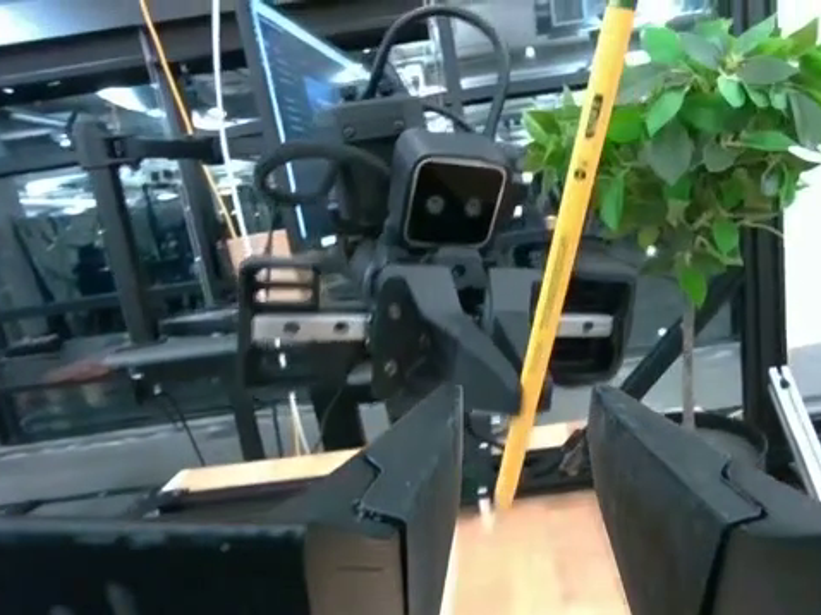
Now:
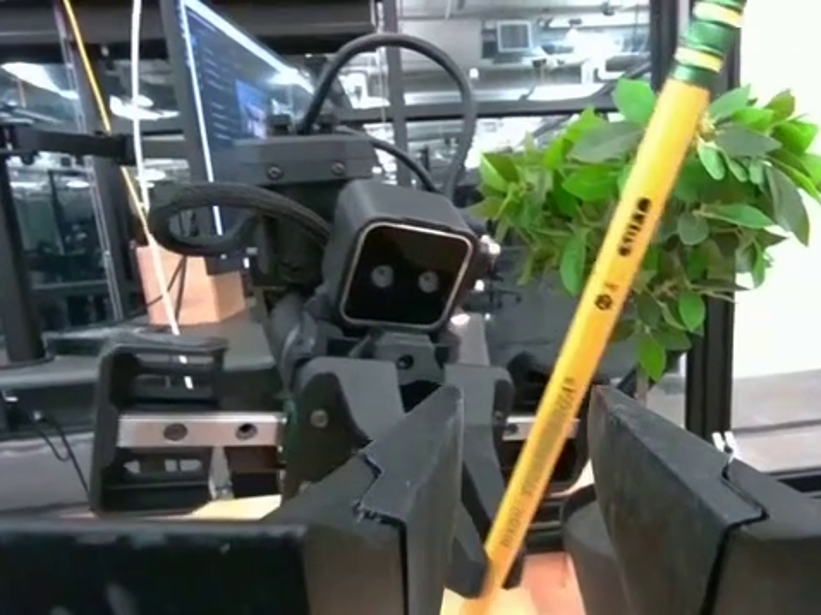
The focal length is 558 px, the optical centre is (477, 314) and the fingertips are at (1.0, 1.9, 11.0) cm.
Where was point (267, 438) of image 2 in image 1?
[357, 333]
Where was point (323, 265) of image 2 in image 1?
[389, 201]
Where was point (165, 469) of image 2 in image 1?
[283, 364]
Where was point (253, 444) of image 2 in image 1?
[347, 338]
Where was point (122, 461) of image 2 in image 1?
[254, 355]
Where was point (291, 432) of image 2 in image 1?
[374, 327]
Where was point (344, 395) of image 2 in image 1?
[412, 294]
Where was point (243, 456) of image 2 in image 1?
[339, 349]
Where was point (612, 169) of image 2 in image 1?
[641, 111]
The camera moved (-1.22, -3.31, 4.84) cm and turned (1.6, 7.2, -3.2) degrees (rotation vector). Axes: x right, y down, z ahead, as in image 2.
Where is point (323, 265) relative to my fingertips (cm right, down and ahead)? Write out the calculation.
Match in image 1: (389, 201)
Lens distortion: small
Without the rotation = (389, 201) rotated by (-1.6, -7.2, 3.2) degrees = (322, 207)
Disparity in y = 207 - 265 = -58 px
Pixels from centre = 207 - 314 = -107 px
Depth = (focal length * move down - pixels from centre * move ahead) / disparity = (558 * (-3.31) - (-107) * 4.84) / (-58) = (-1846.98 - (-517.88)) / (-58) = -1329.1 / (-58) = 22.9 cm
Right of the camera = (x - centre x) * depth / focal length = (323 - 477) * 22.9 / 558 = -6.3 cm
Down from the camera = (y - centre y) * depth / focal length = (265 - 314) * 22.9 / 558 = -2.0 cm
Offset = (right, down, depth) - fingertips = (-6.3, -2.0, 22.9) - (1.0, 1.9, 11.0) = (-7.3, -3.9, 11.9) cm
If I closed now, would that point be between the fingertips? no
